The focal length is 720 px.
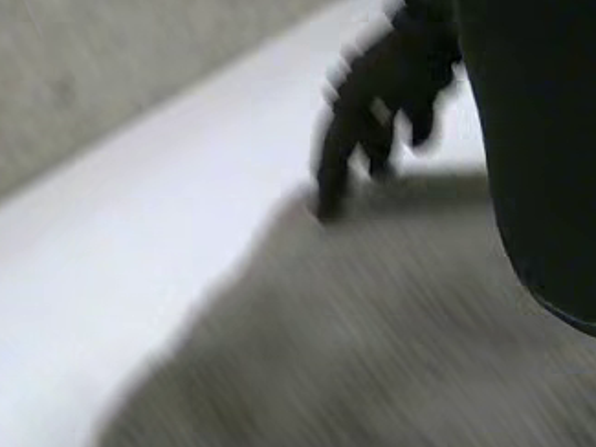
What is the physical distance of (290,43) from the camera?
0.871m

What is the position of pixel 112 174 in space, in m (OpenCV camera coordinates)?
(-0.174, -0.045, 0.658)

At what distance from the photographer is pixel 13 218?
650 mm

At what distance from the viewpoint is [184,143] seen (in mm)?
668

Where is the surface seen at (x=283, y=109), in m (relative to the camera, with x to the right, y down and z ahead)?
(-0.015, -0.105, 0.660)

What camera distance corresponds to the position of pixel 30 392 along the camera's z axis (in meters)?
0.383

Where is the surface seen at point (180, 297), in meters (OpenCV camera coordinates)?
(-0.070, 0.044, 0.424)

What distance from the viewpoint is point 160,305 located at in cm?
42.3

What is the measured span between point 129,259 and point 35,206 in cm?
21.7

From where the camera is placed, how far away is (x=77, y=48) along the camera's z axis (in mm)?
742

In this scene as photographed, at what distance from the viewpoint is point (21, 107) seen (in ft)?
2.322

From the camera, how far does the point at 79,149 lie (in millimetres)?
757

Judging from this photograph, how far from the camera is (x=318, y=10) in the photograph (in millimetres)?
967

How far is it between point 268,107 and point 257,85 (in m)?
0.091
